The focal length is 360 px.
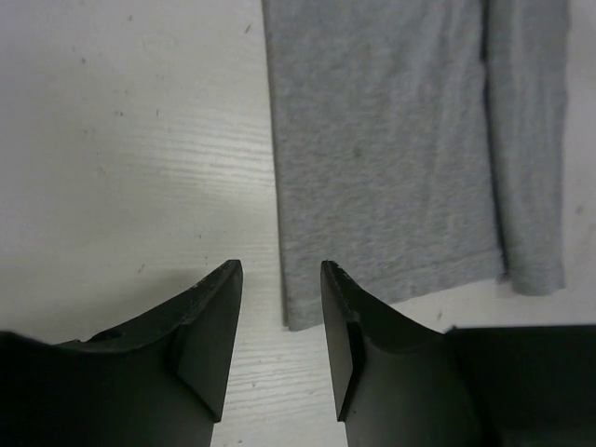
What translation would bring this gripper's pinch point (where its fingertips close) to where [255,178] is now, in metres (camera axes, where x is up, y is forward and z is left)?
(0.042, 0.036, 0.013)

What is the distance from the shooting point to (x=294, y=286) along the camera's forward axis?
0.645 feet

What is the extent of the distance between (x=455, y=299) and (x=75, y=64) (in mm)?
259

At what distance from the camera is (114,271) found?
0.517ft

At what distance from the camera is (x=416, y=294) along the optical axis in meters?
0.237

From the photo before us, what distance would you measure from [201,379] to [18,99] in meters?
0.133

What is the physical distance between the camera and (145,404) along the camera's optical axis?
60 mm

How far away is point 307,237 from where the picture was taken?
0.200 m

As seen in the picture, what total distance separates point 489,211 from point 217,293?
236mm

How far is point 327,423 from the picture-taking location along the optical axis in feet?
0.683

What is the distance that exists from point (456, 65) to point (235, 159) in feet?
0.583

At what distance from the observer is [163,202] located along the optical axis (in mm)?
166

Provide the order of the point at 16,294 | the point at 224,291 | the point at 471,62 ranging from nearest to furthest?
the point at 224,291
the point at 16,294
the point at 471,62

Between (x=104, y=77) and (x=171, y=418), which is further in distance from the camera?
(x=104, y=77)

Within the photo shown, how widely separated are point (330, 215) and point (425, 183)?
7.7 cm

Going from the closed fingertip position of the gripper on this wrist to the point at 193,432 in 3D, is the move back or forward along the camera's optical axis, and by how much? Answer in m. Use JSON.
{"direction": "back", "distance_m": 0.065}

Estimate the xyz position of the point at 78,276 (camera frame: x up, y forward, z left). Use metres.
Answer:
(-0.020, 0.151, 0.089)

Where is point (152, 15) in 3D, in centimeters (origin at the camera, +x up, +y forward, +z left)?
(9.6, 16.2, 6.3)

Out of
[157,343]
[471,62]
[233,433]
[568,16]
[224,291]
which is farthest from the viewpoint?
[568,16]

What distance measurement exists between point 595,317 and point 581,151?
15.7cm

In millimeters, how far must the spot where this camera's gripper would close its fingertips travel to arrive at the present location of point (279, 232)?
46

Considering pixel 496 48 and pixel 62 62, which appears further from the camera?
pixel 496 48

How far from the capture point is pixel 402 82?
0.228m

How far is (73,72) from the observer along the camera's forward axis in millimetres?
149

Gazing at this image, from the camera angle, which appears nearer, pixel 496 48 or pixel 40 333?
pixel 40 333

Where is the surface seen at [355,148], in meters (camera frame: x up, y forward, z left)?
(0.047, 0.213, -0.038)

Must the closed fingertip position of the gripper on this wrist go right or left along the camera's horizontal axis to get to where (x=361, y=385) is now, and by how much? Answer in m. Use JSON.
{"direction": "right", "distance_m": 0.018}
